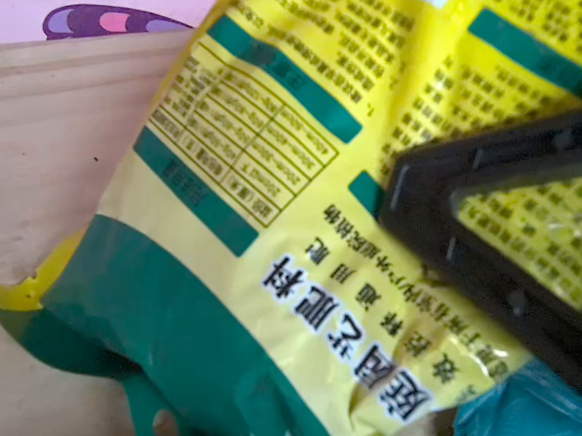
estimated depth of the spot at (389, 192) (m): 0.086
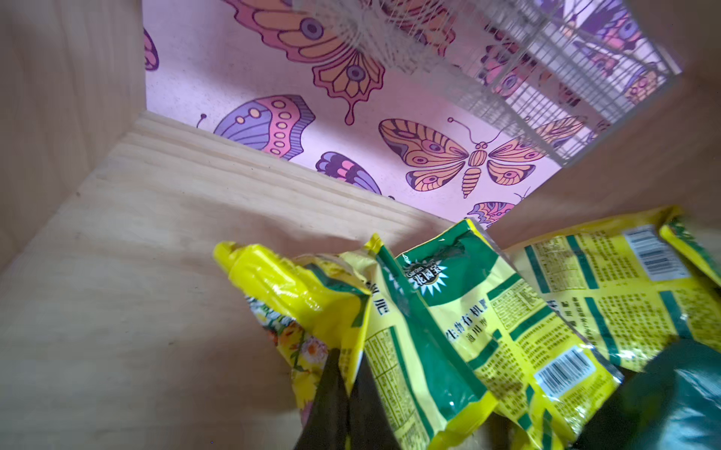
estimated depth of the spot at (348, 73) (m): 0.308
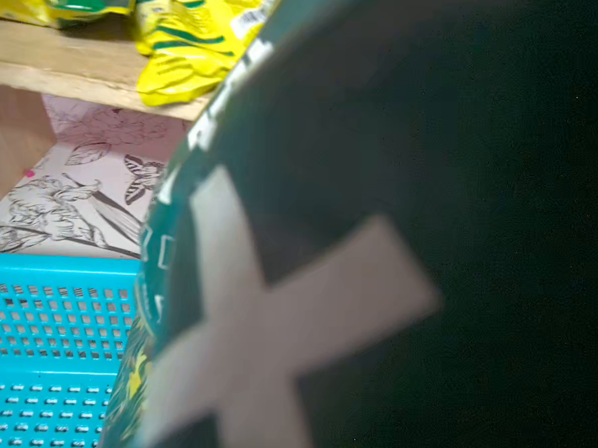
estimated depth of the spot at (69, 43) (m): 0.186
